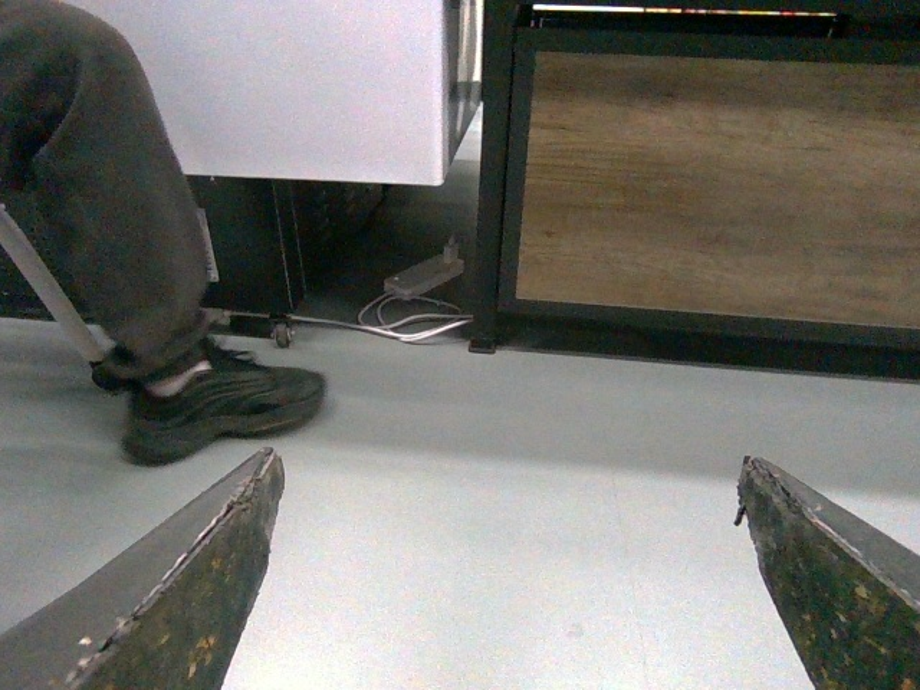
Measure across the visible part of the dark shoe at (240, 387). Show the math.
Real span ≈ 26.5 cm
Endpoints: (129, 417), (304, 370)
Span in pixels = √((304 − 129)² + (417 − 370)²) = 181 px
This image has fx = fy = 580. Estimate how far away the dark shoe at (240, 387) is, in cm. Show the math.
Depth = focal length × real span / span in pixels = 580 × 26.5 / 181 = 84.9 cm
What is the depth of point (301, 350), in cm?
105.7
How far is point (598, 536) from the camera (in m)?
0.725
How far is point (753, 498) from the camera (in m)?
0.096
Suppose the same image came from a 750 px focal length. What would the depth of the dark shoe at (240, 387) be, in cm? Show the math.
Depth = focal length × real span / span in pixels = 750 × 26.5 / 181 = 109.8 cm
